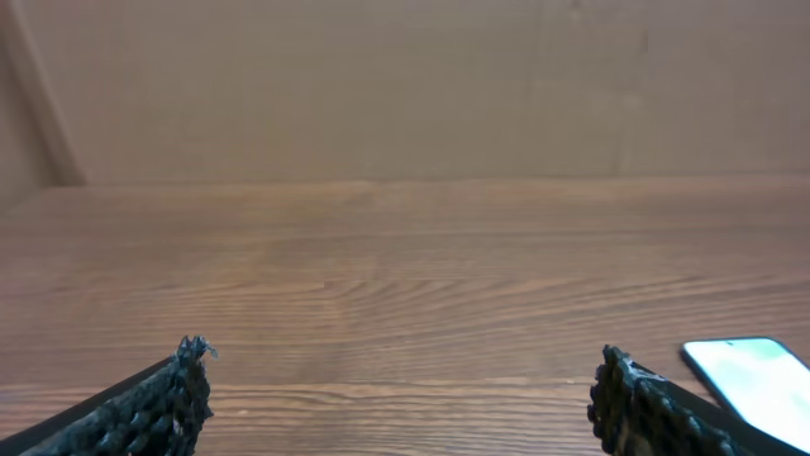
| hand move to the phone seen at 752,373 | Right: 25 cm, down: 15 cm, forward: 15 cm |
